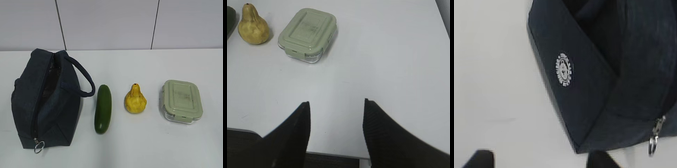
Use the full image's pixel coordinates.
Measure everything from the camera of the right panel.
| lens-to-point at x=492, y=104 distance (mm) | 421 |
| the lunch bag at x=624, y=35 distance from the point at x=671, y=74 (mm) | 47 |
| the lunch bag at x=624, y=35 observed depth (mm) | 268 |
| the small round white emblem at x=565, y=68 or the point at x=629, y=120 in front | point at x=629, y=120 |
